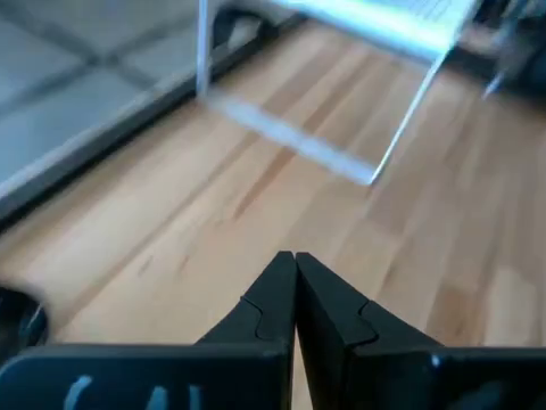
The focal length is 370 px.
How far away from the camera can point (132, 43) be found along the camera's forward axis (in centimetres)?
214.9

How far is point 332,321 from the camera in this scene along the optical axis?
0.067 meters

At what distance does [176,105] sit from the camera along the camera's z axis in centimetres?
41.9

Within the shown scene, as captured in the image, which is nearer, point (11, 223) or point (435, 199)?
point (11, 223)

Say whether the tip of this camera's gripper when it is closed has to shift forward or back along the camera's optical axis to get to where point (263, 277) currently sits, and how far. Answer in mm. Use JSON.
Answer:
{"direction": "back", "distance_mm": 24}

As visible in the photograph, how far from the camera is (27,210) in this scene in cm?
30.6

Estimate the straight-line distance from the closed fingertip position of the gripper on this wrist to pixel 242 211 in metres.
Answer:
0.236

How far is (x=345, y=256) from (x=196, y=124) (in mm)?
218

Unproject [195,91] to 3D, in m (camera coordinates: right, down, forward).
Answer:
(-0.093, -0.134, 0.435)

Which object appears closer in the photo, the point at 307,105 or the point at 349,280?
the point at 349,280

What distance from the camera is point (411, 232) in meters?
0.356

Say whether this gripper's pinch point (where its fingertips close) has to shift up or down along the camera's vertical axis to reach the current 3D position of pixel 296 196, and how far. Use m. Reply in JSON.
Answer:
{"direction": "up", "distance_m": 0.028}

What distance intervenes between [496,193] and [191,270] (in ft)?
1.120

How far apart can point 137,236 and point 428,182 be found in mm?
306

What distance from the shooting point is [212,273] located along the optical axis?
296 mm

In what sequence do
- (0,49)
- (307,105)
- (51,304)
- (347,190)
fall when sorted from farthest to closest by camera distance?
1. (0,49)
2. (307,105)
3. (347,190)
4. (51,304)

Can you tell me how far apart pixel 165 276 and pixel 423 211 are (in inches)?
10.19

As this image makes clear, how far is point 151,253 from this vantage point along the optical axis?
29.9 centimetres

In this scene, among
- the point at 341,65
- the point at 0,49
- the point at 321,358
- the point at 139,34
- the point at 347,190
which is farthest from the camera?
the point at 139,34

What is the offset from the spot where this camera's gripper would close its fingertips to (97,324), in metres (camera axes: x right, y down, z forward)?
(-0.132, 0.064, 0.147)

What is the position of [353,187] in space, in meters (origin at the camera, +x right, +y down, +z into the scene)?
(0.083, -0.018, 0.384)

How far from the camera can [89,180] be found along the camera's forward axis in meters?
0.337

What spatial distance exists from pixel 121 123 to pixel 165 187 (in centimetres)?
9.0

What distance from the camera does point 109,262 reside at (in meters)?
0.288

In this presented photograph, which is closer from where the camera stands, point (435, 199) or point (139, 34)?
point (435, 199)

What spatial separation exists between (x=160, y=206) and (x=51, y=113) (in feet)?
5.558

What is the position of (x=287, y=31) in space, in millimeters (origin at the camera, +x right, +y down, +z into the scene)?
(22, -272, 578)
